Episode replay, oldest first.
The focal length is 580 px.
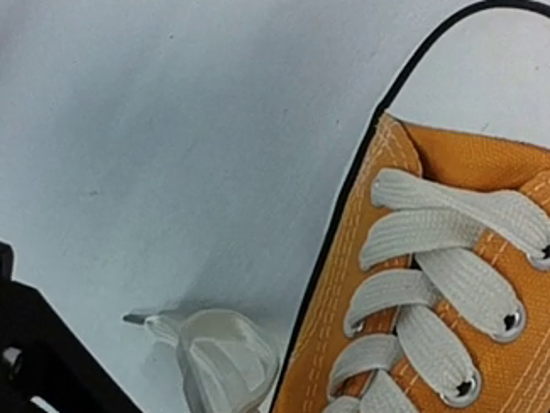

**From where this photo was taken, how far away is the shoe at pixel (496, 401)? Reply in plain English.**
Its depth is about 111 mm.

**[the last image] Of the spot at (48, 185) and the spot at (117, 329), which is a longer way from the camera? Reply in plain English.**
The spot at (48, 185), I'd say.

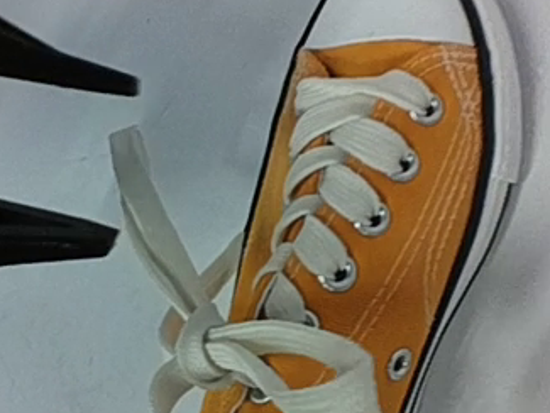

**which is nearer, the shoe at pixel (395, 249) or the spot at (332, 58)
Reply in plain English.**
The closer one is the shoe at pixel (395, 249).

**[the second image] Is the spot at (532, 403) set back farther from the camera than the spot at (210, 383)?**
yes

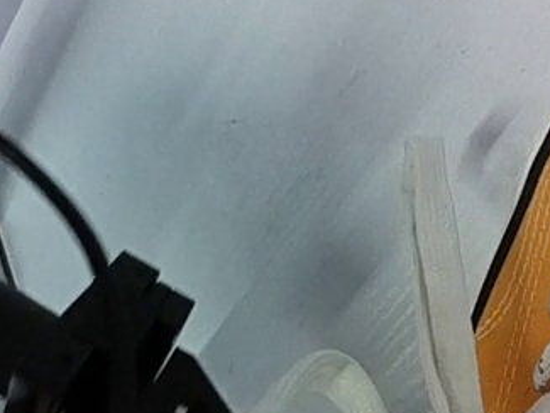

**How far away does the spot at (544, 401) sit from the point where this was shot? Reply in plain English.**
The spot at (544, 401) sits about 112 mm away.

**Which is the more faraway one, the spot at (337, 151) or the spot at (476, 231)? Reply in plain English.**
The spot at (337, 151) is farther.

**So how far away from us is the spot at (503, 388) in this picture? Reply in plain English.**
I'd say 132 mm.

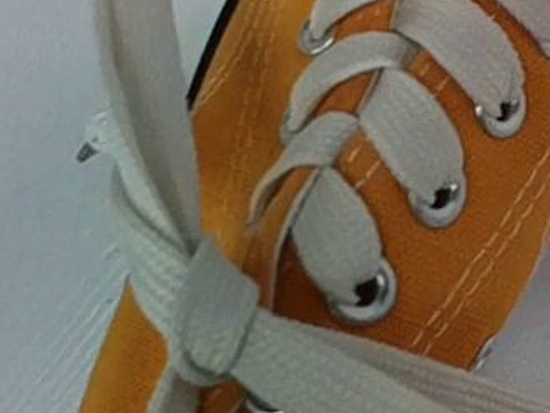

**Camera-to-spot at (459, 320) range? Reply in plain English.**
Looks like 78 mm.

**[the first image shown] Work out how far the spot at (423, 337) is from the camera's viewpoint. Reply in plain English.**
116 mm.

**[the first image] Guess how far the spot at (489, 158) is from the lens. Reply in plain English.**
The depth is 125 mm.

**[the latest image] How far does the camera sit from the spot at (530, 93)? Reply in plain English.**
About 80 mm from the camera.

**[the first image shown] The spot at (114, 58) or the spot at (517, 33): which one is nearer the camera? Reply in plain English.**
The spot at (517, 33) sits closer.

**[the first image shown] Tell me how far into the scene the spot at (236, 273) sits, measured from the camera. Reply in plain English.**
Approximately 219 mm.

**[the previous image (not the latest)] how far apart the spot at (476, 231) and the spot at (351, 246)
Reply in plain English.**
It's about 51 mm.

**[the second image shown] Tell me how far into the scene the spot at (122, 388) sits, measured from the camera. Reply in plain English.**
The spot at (122, 388) sits about 257 mm away.

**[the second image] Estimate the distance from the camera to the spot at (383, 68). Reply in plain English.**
Roughly 163 mm from the viewpoint.

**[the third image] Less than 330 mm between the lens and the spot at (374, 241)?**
yes

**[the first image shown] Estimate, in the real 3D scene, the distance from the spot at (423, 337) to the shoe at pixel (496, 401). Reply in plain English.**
About 21 mm, straight-line.

